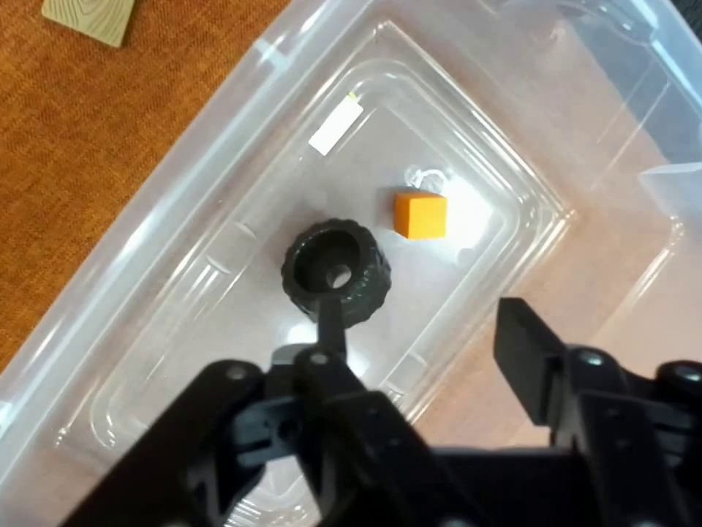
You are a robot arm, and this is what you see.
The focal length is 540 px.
### Tell me the distance from the camera to point [142, 394]. Answer in a sentence.
The depth is 34.4 cm.

### Point [432, 162] is how far from the camera? Tell me briefly.
34.1 cm from the camera.

### From the orange cube near [420, 219], how far is point [196, 34]? Tell me briefly.
About 16.5 cm, straight-line.

### Can you tell if the orange cube near [420, 219] is more than 50 cm away from the camera?
no

### Tell me the distance from the viewpoint to point [196, 34]. Answer in a sentence.
Point [196, 34] sits about 29.2 cm away.

